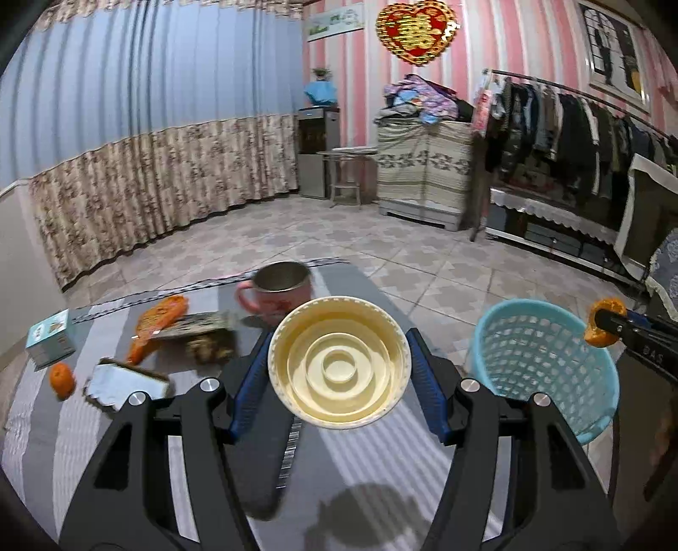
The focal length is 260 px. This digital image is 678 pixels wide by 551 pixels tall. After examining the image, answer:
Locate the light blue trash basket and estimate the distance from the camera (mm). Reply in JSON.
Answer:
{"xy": [546, 364], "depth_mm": 323}

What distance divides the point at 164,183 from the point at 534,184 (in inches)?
124.19

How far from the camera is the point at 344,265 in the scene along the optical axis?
0.48 m

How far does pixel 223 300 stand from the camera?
38.3cm

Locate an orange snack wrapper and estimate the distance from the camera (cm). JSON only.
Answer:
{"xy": [159, 322], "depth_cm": 30.0}

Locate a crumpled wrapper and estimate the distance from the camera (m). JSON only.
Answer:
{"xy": [203, 338], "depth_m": 0.258}

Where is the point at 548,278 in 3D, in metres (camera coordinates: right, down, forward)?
(1.358, 0.055, 1.289)

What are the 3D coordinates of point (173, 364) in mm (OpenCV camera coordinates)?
(-207, 119, 265)

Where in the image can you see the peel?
(599, 338)

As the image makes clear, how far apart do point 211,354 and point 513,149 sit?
1886 mm

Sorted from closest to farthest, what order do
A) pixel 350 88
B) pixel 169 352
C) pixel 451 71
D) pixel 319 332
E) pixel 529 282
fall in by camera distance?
pixel 319 332
pixel 169 352
pixel 529 282
pixel 451 71
pixel 350 88

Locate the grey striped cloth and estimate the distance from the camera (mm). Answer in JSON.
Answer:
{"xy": [364, 466], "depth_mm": 174}

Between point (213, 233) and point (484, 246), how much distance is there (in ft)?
6.99

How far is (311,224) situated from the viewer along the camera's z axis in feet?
6.86

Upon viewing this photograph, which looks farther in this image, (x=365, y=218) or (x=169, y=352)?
(x=365, y=218)

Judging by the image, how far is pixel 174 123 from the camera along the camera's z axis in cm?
167.6

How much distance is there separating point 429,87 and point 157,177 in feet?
7.77

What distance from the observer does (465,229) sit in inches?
78.75

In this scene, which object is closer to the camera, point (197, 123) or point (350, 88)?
point (197, 123)

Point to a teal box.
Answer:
(48,343)

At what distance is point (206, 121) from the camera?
1.91 meters

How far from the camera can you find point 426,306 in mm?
1135

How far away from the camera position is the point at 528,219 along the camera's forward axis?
5.122 ft
